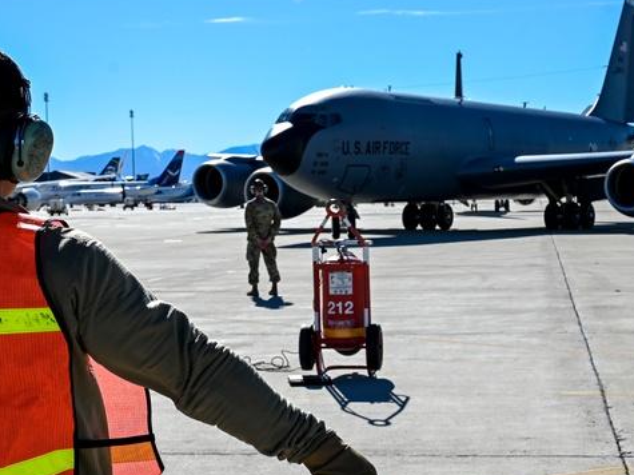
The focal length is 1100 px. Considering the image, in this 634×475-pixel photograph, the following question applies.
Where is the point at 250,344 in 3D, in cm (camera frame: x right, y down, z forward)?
(-67, 108, 1106)

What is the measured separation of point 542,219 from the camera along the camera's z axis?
4424 centimetres

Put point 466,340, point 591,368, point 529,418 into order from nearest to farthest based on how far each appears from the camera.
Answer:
1. point 529,418
2. point 591,368
3. point 466,340

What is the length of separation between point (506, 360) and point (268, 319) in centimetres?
408

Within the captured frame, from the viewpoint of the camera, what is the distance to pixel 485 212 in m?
55.2

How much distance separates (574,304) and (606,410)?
20.0ft

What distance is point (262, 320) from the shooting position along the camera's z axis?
1289 centimetres

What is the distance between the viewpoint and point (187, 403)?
2.35 m

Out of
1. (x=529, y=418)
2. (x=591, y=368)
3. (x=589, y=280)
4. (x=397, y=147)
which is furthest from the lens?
(x=397, y=147)

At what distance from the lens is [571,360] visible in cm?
949

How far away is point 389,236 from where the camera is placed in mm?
30651

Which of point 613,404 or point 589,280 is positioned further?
point 589,280

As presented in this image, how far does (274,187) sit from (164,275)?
14256 millimetres

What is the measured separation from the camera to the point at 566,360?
9.49m

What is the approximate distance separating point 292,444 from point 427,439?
4.61 metres

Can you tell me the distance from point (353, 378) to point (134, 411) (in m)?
6.66

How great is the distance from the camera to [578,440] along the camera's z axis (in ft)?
21.9

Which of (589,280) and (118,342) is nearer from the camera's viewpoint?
(118,342)

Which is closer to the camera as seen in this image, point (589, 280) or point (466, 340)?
point (466, 340)

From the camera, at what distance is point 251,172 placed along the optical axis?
3431 cm

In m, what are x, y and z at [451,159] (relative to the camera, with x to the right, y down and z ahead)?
(3.80, -2.19, 31.02)

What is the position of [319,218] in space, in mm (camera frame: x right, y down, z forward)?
(143, -920, 52999)

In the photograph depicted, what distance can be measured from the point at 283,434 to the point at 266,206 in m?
12.6
